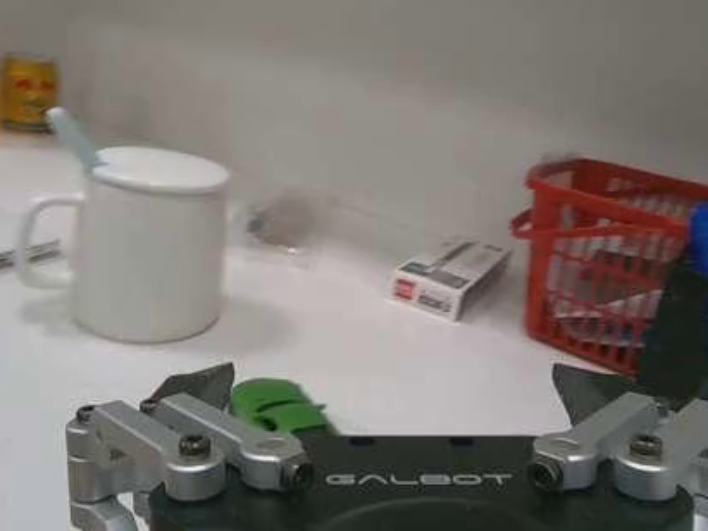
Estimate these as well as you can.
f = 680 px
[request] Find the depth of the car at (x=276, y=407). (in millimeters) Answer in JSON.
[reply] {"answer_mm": 318}
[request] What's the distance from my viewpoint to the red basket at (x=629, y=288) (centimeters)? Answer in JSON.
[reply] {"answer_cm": 43.4}
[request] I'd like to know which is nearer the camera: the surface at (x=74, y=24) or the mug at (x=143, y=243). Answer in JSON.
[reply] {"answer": "mug at (x=143, y=243)"}
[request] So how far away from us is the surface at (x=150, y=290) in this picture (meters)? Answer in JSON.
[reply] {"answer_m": 0.380}
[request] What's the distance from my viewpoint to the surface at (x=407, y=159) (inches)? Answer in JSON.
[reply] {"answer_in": 27.1}
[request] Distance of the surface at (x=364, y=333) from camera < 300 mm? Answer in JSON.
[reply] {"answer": false}
